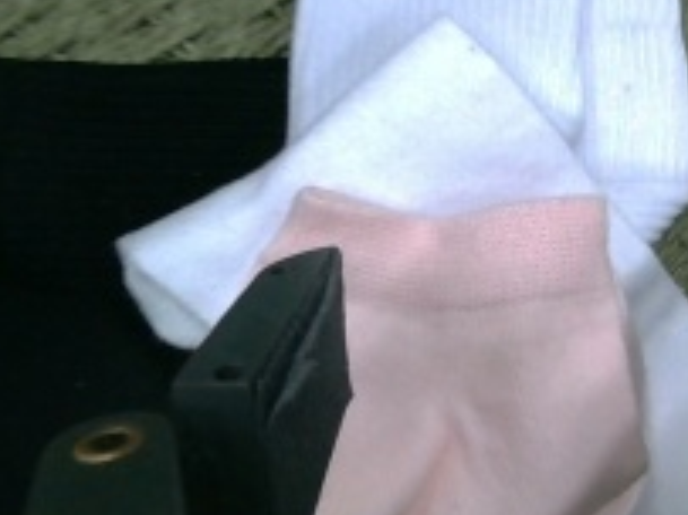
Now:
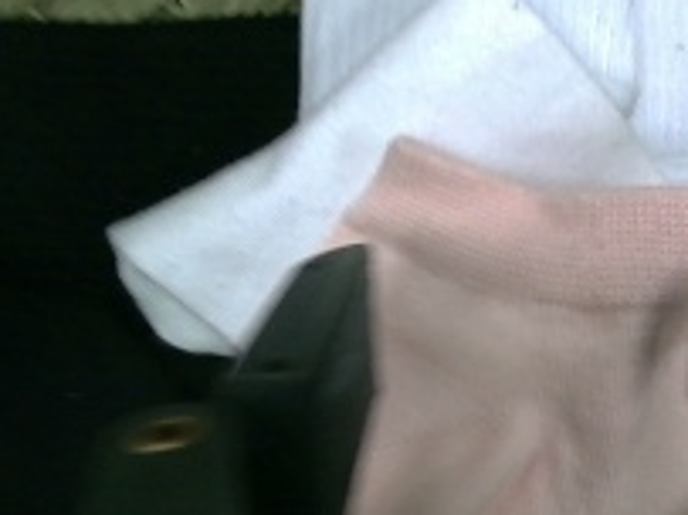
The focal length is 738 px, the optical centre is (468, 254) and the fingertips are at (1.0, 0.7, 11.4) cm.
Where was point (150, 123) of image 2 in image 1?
[156, 150]
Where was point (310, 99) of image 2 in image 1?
[295, 129]
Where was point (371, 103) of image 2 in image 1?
[347, 131]
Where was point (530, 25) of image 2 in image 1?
[485, 65]
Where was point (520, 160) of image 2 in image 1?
[476, 181]
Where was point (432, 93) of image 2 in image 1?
[400, 122]
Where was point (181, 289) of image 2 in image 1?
[179, 289]
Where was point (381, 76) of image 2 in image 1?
[357, 108]
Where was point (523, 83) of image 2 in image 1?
[479, 114]
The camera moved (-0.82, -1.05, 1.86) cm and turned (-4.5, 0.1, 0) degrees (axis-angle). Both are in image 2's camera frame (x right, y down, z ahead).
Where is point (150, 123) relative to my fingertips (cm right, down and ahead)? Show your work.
In image 1: (156, 150)
Lens distortion: small
Without the rotation = (156, 150) rotated by (4.5, -0.1, 0) degrees = (150, 90)
Shift in y = 90 - 123 = -33 px
Pixels from centre = 90 - 254 = -164 px
Depth = (focal length · move down - pixels from centre · move ahead) / shift = (738 · (-1.05) - (-164) · 1.86) / (-33) = (-774.9 - (-305.04)) / (-33) = -469.86 / (-33) = 14.2 cm
Right of the camera = (x - centre x) · depth / focal length = (150 - 468) · 14.2 / 738 = -6.1 cm
Down from the camera = (y - centre y) · depth / focal length = (123 - 254) · 14.2 / 738 = -2.5 cm
From the fingertips = (right, down, depth) - fingertips = (-6.1, -2.5, 14.2) - (1.0, 0.7, 11.4) = (-7.1, -3.2, 2.8) cm
Would closing now pinch that exact spot? no
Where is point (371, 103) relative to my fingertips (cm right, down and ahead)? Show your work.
In image 1: (347, 131)
Lens distortion: small
Without the rotation = (347, 131) rotated by (4.5, -0.1, 0) degrees = (344, 70)
Shift in y = 70 - 103 = -33 px
Pixels from centre = 70 - 254 = -184 px
Depth = (focal length · move down - pixels from centre · move ahead) / shift = (738 · (-1.05) - (-184) · 1.86) / (-33) = (-774.9 - (-342.24)) / (-33) = -432.66 / (-33) = 13.1 cm
Right of the camera = (x - centre x) · depth / focal length = (371 - 468) · 13.1 / 738 = -1.7 cm
Down from the camera = (y - centre y) · depth / focal length = (103 - 254) · 13.1 / 738 = -2.7 cm
From the fingertips = (right, down, depth) - fingertips = (-1.7, -2.7, 13.1) - (1.0, 0.7, 11.4) = (-2.7, -3.4, 1.7) cm
Would closing now pinch that exact spot? no
